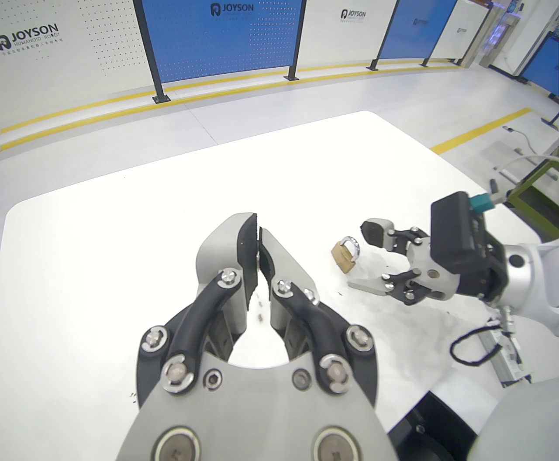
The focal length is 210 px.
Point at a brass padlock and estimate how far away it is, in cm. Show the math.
Pixel: (344, 258)
Endpoints: (338, 241), (355, 263)
Apparent size = sqrt((355 - 338)**2 + (263 - 241)**2) = 28 px
True size ~ 4.2 cm
Depth = focal length * true size / apparent size = 210 * 4.2 / 28 = 31.5 cm
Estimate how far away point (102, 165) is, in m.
1.330
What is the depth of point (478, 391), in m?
0.485
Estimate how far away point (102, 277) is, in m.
0.311
